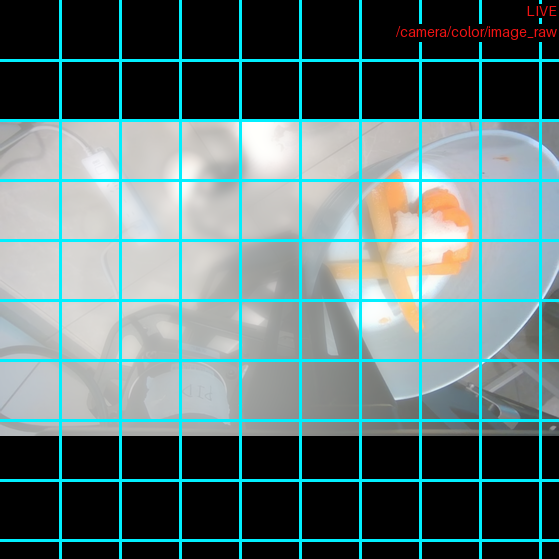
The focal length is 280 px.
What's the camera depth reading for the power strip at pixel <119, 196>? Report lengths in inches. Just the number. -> 24.8
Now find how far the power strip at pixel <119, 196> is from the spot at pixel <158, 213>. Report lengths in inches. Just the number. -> 3.4
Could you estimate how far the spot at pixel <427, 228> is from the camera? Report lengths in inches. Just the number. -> 5.0
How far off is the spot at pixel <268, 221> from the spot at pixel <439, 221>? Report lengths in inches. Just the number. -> 25.2
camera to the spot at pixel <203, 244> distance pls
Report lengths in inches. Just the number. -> 29.2
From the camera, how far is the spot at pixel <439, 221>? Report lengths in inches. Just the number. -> 5.0
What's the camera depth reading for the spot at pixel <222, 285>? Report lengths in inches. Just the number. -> 31.7
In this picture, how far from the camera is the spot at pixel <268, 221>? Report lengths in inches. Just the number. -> 29.4
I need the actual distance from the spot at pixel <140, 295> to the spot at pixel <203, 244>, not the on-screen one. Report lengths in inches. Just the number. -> 8.9
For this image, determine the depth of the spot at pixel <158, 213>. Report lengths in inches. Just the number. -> 27.1
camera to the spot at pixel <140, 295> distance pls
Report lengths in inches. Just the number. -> 30.6
